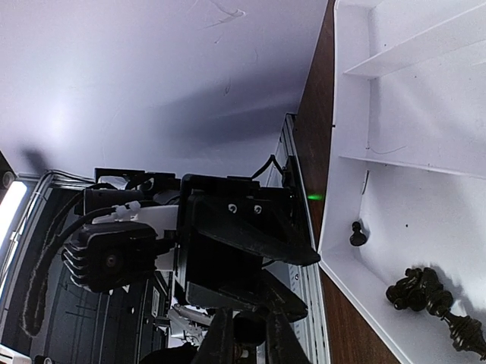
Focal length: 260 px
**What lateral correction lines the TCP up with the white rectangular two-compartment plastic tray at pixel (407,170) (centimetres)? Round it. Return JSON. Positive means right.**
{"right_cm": 12}

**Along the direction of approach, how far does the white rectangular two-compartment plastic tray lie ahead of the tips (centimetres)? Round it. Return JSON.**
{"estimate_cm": 10}

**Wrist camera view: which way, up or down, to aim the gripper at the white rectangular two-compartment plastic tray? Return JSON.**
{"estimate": "up"}

